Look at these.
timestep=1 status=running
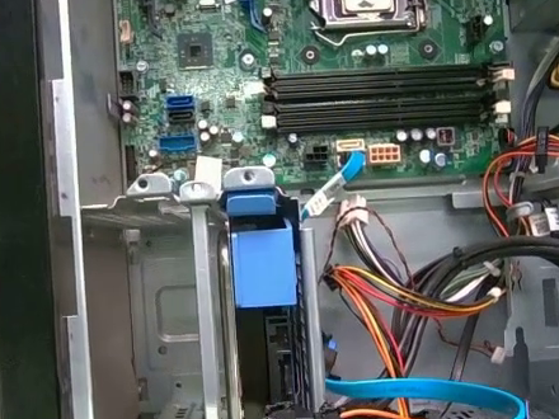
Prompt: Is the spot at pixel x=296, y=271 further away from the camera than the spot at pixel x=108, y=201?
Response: no

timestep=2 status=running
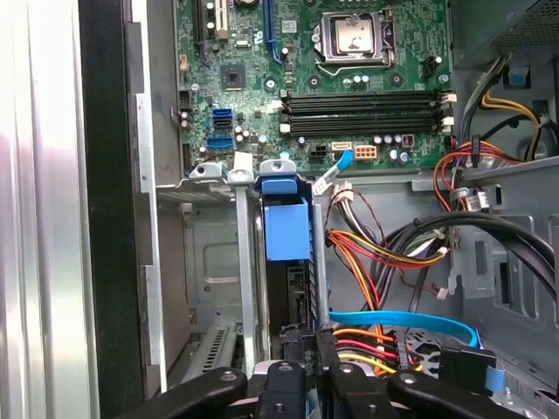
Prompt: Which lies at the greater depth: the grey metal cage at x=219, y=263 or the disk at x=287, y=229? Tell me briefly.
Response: The grey metal cage is more distant.

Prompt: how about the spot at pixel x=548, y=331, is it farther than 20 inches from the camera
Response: no

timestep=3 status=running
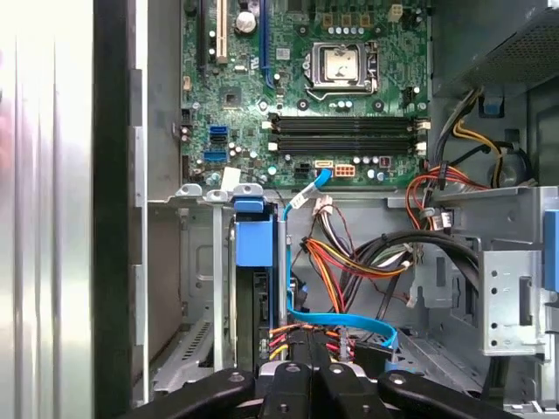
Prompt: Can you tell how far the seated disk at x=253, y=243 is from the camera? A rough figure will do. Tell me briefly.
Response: It's about 8 inches away.

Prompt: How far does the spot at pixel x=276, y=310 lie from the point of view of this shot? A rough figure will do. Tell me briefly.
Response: Around 9 inches.

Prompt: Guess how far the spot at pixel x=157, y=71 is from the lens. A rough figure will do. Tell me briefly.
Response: Around 11 inches.

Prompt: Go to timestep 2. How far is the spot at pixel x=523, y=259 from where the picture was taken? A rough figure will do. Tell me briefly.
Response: Around 8 inches.

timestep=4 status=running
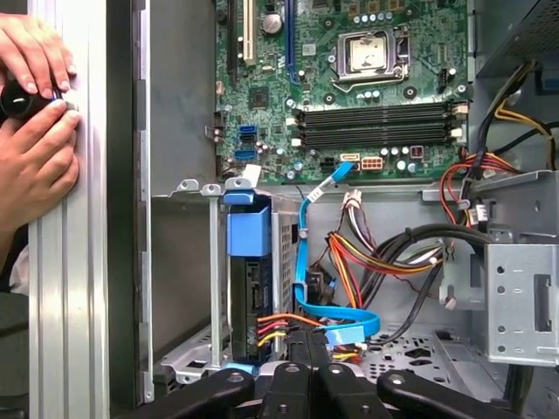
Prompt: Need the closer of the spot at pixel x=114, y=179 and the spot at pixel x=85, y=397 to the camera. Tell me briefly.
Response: The spot at pixel x=114, y=179, I think.

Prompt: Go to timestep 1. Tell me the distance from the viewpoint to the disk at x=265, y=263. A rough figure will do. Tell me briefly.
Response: It's roughly 7 inches from the lens.

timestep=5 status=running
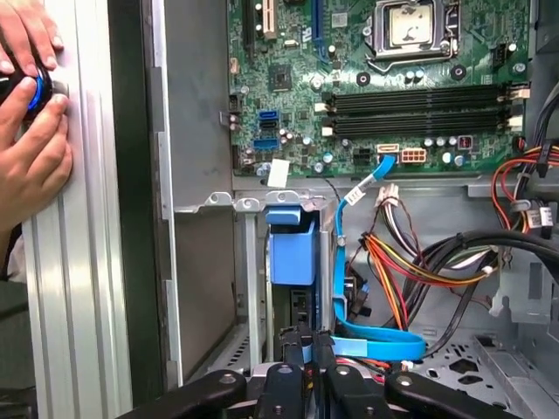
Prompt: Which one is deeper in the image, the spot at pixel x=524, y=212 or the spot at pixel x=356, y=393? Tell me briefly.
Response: I'd go with the spot at pixel x=524, y=212.

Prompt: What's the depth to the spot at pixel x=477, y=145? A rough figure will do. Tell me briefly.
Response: 11 inches or so.

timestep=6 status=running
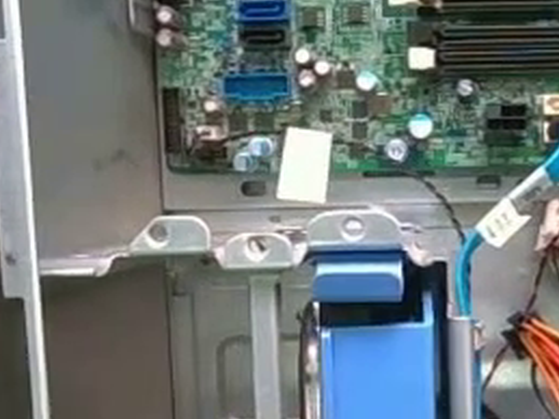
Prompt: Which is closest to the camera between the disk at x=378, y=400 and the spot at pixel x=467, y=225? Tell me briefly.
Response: The disk at x=378, y=400, it seems.

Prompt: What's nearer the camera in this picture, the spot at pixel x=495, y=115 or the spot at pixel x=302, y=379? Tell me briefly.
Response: I'd say the spot at pixel x=302, y=379.

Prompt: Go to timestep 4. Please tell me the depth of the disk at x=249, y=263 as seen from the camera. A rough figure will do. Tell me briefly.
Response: 9 inches from the camera.

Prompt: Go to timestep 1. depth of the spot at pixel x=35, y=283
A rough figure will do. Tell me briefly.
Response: It's about 6 inches away.

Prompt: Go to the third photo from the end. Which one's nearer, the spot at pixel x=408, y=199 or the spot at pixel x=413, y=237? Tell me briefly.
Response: The spot at pixel x=413, y=237 is nearer the lens.

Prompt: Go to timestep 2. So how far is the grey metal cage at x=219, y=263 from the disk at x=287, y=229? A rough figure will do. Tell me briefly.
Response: I get 7 inches.

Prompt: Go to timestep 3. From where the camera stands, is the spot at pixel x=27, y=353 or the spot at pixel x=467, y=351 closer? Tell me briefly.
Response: The spot at pixel x=467, y=351.

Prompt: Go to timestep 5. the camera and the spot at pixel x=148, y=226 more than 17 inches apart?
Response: no

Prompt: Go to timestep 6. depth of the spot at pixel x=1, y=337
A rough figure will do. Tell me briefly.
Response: That's 6 inches.

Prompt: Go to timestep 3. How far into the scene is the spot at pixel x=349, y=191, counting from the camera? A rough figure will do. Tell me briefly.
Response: The depth is 14 inches.

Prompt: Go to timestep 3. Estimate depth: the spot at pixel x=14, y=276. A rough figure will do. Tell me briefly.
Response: Maybe 14 inches.

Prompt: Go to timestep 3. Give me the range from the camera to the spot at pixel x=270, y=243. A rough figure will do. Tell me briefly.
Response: Roughly 8 inches from the viewpoint.

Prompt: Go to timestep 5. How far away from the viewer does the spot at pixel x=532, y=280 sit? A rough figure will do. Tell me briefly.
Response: Maybe 10 inches.

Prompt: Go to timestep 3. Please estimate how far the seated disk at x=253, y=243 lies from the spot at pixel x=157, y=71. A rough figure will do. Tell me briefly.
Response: It comes to 7 inches.

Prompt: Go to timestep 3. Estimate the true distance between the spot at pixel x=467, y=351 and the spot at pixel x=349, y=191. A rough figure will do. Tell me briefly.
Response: I get 7 inches.

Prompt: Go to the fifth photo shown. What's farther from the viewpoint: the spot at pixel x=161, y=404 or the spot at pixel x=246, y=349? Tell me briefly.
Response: That's the spot at pixel x=246, y=349.

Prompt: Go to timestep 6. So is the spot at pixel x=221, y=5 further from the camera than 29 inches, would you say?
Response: no

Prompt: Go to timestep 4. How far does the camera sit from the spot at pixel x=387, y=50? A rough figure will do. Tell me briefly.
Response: About 13 inches.

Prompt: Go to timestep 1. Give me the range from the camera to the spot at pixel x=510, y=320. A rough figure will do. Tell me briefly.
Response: Looks like 11 inches.

